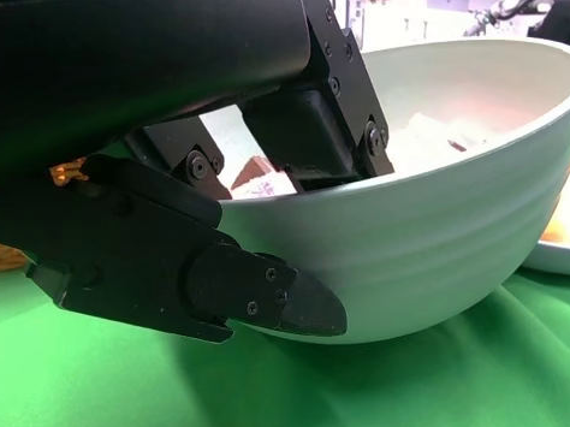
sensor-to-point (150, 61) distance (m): 0.064
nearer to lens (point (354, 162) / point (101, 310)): point (101, 310)
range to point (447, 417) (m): 0.169
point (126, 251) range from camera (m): 0.085
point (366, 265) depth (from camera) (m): 0.133
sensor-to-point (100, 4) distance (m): 0.060
